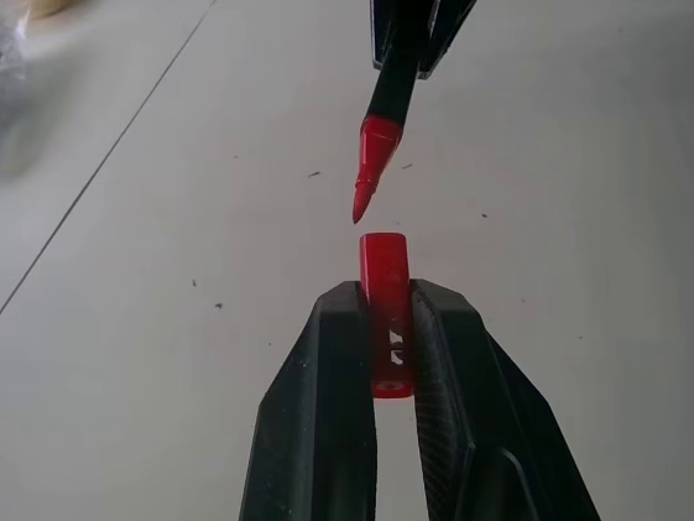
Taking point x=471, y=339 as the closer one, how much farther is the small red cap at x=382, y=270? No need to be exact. 0.03 m
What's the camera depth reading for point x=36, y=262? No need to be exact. 0.25 m
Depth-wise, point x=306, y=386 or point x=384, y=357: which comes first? point x=306, y=386
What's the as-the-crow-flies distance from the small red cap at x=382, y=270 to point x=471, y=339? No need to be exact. 0.03 m
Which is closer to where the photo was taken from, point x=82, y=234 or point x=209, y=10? point x=82, y=234
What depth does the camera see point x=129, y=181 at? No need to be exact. 0.28 m
